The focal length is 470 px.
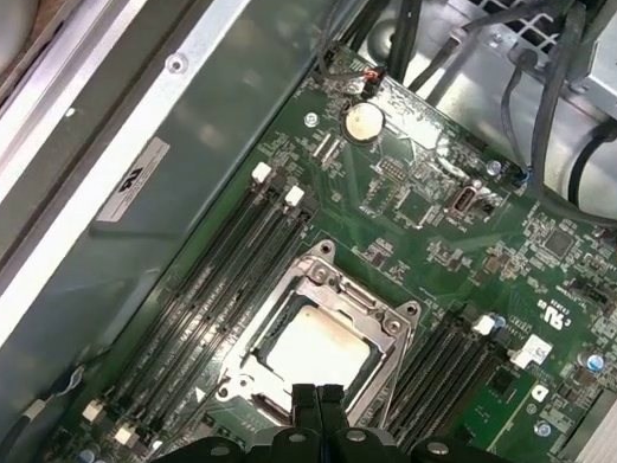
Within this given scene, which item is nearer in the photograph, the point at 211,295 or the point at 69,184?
the point at 69,184

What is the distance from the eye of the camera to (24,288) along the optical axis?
101 millimetres

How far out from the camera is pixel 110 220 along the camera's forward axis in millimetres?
143

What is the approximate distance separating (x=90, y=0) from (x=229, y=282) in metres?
0.191

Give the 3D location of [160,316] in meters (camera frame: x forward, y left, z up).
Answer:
(0.245, 0.078, -0.045)

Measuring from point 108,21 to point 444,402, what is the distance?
11.40 inches

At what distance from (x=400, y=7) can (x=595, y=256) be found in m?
0.172

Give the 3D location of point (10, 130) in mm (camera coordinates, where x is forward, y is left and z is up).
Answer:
(272, 179, 60)

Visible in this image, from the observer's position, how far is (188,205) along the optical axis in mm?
217

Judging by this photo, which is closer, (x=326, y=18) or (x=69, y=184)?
(x=69, y=184)

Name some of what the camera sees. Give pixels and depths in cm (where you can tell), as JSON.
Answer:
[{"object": "grey case wall", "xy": [150, 148]}, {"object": "cpu cover", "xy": [393, 332], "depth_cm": 24.4}, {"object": "green circuit board", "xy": [423, 207], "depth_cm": 25.3}]

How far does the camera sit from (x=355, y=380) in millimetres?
245

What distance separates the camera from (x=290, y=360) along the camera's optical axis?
0.793 ft

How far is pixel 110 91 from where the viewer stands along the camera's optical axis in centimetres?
10.1

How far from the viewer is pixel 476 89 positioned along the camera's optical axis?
10.59 inches

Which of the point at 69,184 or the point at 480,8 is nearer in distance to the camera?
the point at 69,184

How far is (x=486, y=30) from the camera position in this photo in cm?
26.6

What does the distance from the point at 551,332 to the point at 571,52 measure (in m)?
0.144
